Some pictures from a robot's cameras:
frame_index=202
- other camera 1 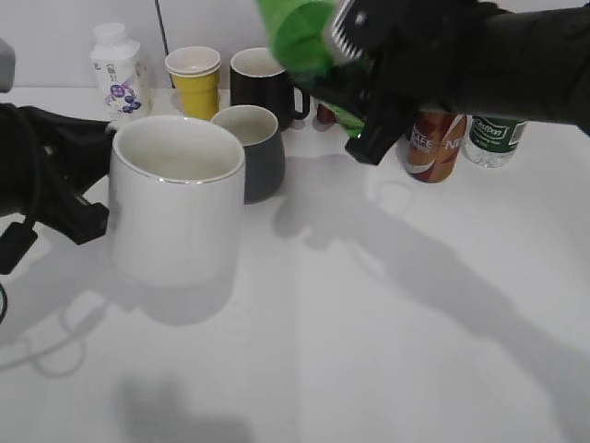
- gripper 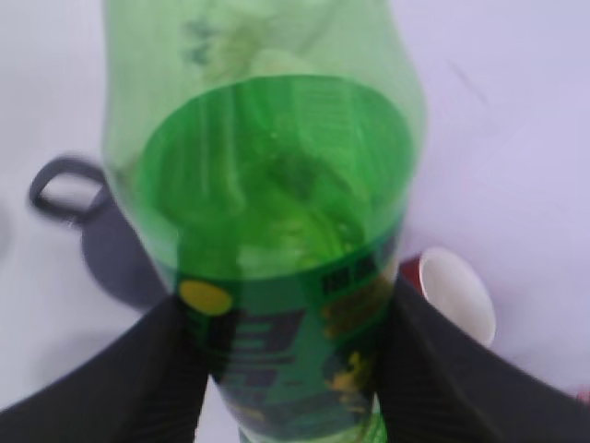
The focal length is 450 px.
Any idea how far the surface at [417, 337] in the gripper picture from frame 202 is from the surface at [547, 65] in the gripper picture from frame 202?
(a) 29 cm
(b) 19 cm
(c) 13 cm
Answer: a
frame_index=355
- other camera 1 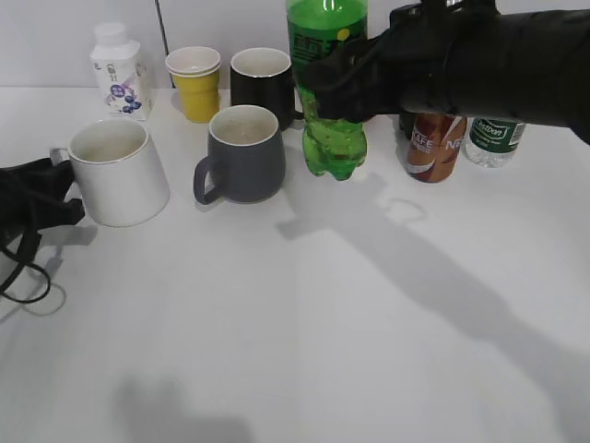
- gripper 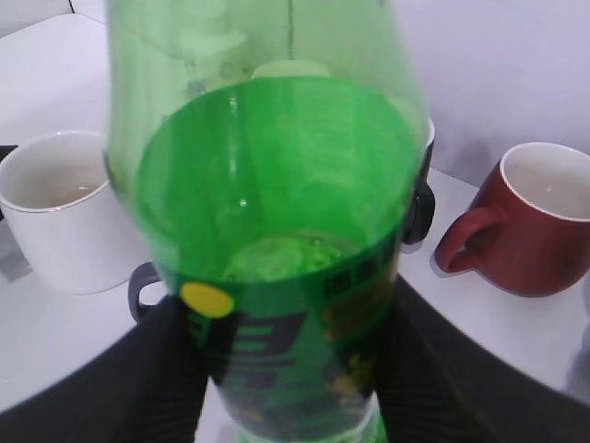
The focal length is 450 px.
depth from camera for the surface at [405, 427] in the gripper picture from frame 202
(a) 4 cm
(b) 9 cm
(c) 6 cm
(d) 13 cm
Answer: b
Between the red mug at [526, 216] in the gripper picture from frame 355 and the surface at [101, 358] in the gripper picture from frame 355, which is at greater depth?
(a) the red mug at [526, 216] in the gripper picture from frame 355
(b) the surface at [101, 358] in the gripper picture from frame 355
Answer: a
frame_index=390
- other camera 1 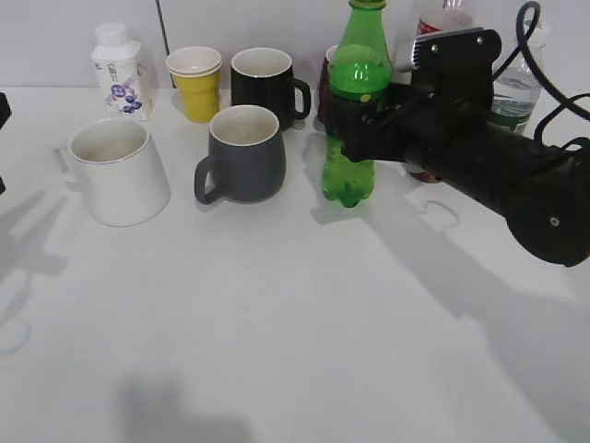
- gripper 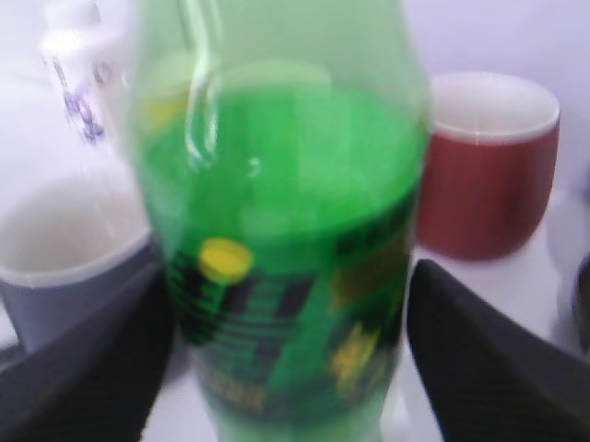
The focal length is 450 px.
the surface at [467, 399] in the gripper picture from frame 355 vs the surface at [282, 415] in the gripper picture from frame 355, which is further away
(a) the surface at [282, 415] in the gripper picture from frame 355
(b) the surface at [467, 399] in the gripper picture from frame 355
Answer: a
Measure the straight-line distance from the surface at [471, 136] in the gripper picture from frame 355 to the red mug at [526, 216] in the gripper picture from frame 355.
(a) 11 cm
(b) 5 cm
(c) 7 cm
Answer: a
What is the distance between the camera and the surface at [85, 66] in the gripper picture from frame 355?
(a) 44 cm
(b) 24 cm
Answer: a
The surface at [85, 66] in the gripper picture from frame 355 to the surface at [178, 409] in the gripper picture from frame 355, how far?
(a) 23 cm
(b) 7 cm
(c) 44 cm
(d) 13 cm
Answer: c
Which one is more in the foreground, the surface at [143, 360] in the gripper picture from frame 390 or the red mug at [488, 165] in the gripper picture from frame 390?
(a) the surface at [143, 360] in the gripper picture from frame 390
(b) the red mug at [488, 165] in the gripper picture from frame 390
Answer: a
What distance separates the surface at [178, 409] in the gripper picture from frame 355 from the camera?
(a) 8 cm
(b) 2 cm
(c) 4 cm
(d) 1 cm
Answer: a
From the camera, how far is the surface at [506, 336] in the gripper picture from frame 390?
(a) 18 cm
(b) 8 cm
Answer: b
